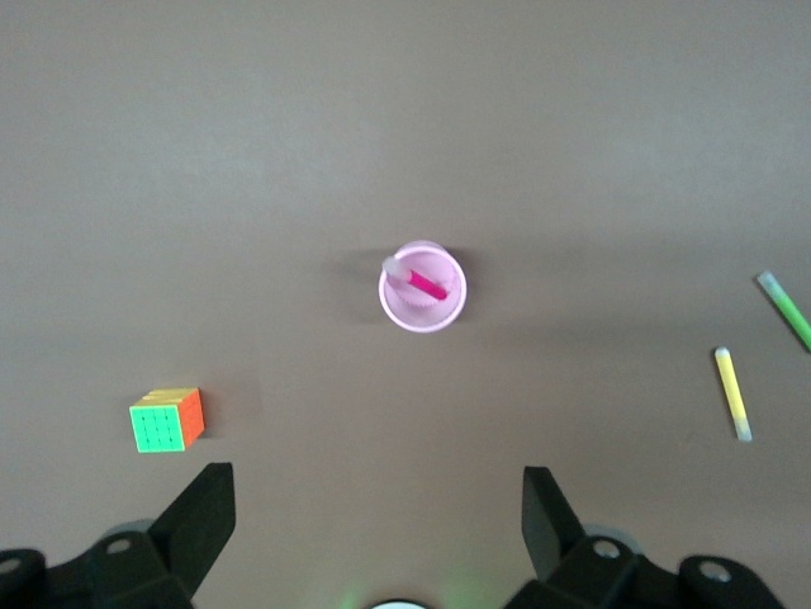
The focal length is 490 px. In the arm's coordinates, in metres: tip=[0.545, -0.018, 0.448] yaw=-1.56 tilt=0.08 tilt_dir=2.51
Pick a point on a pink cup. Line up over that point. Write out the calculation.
Pink cup: pixel (412, 310)
Where the gripper would land: (416, 310)
Offset right in the picture ~ -0.005 m
Offset up in the picture ~ 0.000 m
Picture right, in the arm's axes = (cos(yaw), sin(yaw)) = (cos(-1.56), sin(-1.56)) = (0.011, -1.000)
Picture up, in the arm's axes = (-sin(yaw), cos(yaw)) = (1.000, 0.011)
Move = offset right * picture right + offset up * picture up = -0.005 * (0.011, -1.000) + 0.000 * (1.000, 0.011) = (0.000, 0.005) m
Target = tip + move = (0.545, -0.018) + (0.000, 0.005) = (0.545, -0.013) m
Distance to move = sqrt(0.000**2 + 0.005**2) = 0.005 m
Lined up to begin with (within 0.02 m)? 0.005 < 0.02, so yes
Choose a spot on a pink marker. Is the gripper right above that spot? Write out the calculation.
Pink marker: pixel (393, 265)
Where the gripper would land: (416, 310)
Offset right in the picture ~ -0.019 m
Offset up in the picture ~ 0.056 m
Picture right, in the arm's axes = (cos(yaw), sin(yaw)) = (cos(-1.56), sin(-1.56)) = (0.011, -1.000)
Picture up, in the arm's axes = (-sin(yaw), cos(yaw)) = (1.000, 0.011)
Move = offset right * picture right + offset up * picture up = -0.019 * (0.011, -1.000) + 0.056 * (1.000, 0.011) = (0.056, 0.020) m
Target = tip + move = (0.545, -0.018) + (0.056, 0.020) = (0.601, 0.002) m
Distance to move = sqrt(0.056**2 + 0.020**2) = 0.059 m
Lined up (within 0.02 m)? 0.059 >= 0.02, so no
